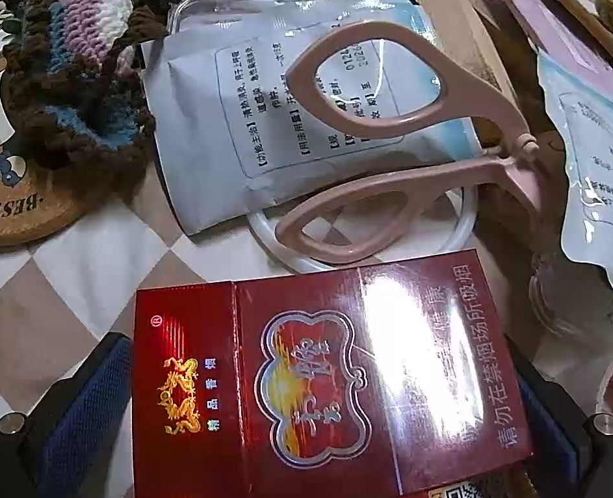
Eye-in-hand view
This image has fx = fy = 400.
- Depth estimate for point (192,426), please.
- 7.7 cm
- Depth to the red cigarette pack at (326,387), please.
- 8.1 cm
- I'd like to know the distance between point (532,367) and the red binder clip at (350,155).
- No red binder clip visible
- Point (522,338) is how far from the camera?
- 11.0 cm
